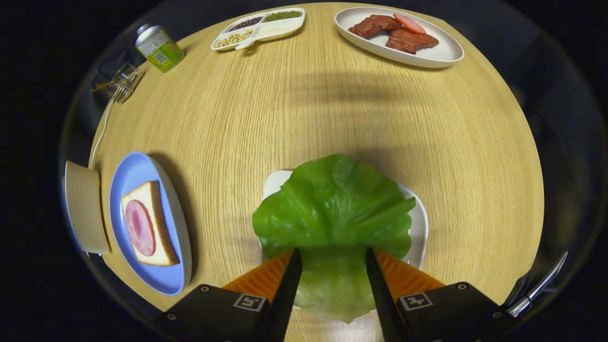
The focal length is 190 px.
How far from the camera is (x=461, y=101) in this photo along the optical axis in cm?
15.3

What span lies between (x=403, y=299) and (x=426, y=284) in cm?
2.5

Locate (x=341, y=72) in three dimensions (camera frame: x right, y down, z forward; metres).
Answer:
(0.037, -0.126, 0.180)

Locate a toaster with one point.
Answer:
[84, 206]

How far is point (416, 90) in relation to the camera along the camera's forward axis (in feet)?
0.539

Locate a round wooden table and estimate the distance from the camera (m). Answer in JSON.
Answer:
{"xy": [318, 117], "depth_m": 0.171}

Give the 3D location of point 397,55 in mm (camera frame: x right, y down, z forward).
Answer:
(97, -153, 154)

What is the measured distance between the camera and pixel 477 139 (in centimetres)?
14.2

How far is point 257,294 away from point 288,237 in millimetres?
63

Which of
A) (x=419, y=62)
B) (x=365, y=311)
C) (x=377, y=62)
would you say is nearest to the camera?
(x=365, y=311)

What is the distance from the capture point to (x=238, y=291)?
7.9 cm

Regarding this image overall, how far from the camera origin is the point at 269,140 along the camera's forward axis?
0.565 feet

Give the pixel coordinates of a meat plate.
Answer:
[398, 36]

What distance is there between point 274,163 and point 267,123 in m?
0.048

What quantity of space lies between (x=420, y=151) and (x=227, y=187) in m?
0.186

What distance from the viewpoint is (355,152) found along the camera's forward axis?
0.159 metres

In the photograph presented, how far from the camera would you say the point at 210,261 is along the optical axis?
158 mm

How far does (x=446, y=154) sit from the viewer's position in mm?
145

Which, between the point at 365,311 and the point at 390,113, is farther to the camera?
the point at 390,113
